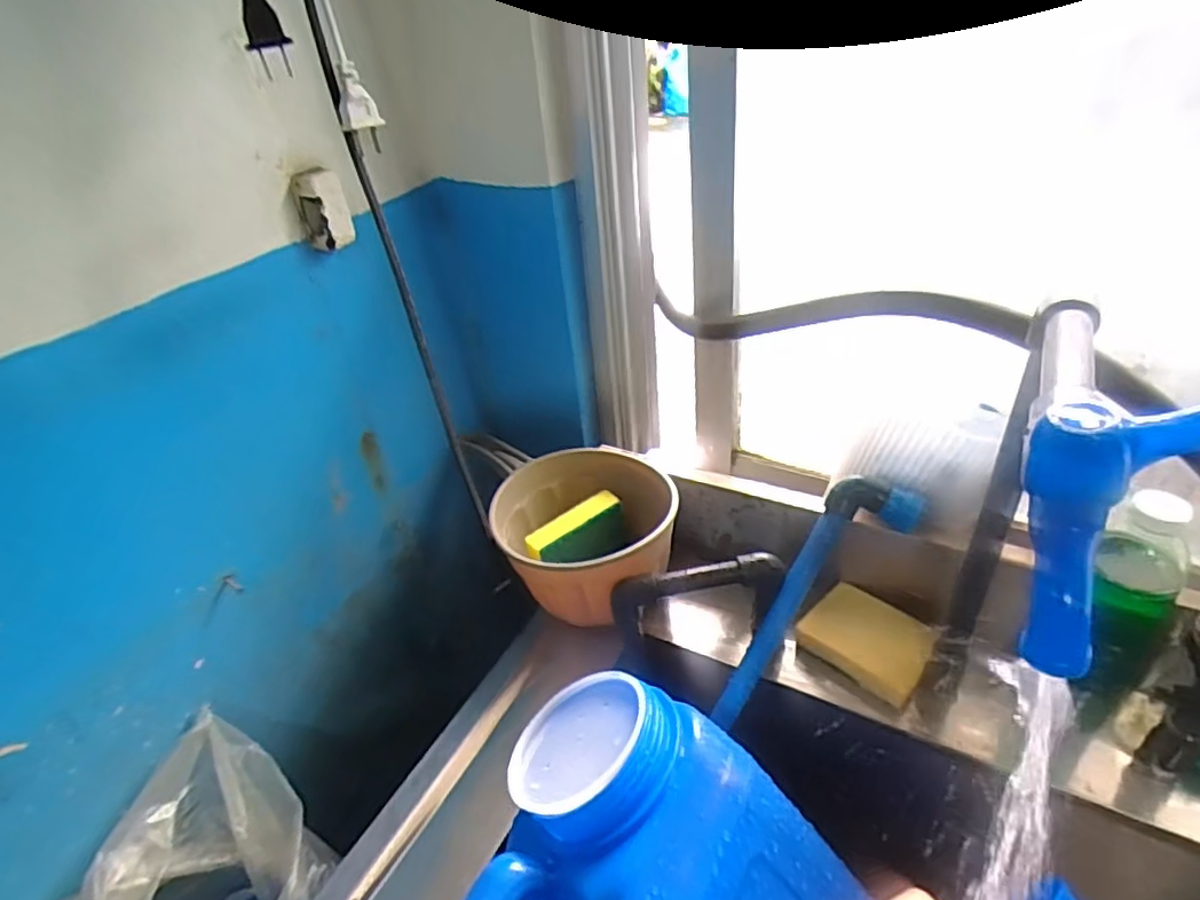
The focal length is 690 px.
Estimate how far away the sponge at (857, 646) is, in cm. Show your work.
Edges: (807, 612), (920, 679)
Real span ≈ 11.4 cm
Span in pixels = sqrt((920 - 807)^2 + (679 - 612)^2) = 131 px
Depth = focal length * real span / span in pixels = 690 * 11.4 / 131 = 60.0 cm
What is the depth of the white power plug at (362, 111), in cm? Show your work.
Edges: (339, 69), (381, 152)
Real span ≈ 5.8 cm
Span in pixels = sqrt((381 - 339)^2 + (152 - 69)^2) = 93 px
Depth = focal length * real span / span in pixels = 690 * 5.8 / 93 = 43.0 cm
